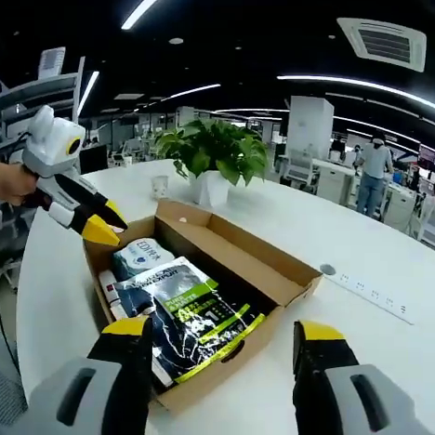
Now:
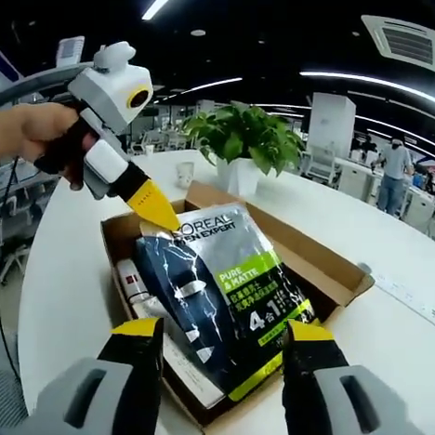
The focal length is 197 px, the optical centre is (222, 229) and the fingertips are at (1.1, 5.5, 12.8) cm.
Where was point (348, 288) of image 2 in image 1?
[303, 288]
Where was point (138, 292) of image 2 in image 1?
[117, 297]
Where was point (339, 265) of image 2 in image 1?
[297, 268]
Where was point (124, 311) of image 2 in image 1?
[104, 316]
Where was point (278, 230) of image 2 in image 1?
[241, 238]
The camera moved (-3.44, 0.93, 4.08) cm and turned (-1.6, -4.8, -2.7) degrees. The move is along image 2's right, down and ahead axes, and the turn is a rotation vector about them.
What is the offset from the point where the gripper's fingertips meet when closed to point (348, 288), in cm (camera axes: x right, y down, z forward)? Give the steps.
In image 1: (303, 288)
Lens distortion: too large to triangulate
Depth by eye ≈ 25.9 cm
Right of the camera ≈ 20.2 cm
Down from the camera ≈ 9.5 cm
Offset = (right, down, depth) - fingertips = (20.2, 9.5, 25.9) - (1.1, 5.5, 12.8) = (19.1, 4.0, 13.1) cm
Would closing now pinch that exact spot? no
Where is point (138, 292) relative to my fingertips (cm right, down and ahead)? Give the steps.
In image 1: (117, 297)
Lens distortion: too large to triangulate
Depth by eye ≈ 22.1 cm
Right of the camera ≈ -10.4 cm
Down from the camera ≈ 7.8 cm
Offset = (right, down, depth) - fingertips = (-10.4, 7.8, 22.1) - (1.1, 5.5, 12.8) = (-11.5, 2.3, 9.3) cm
Would closing now pinch that exact spot? no
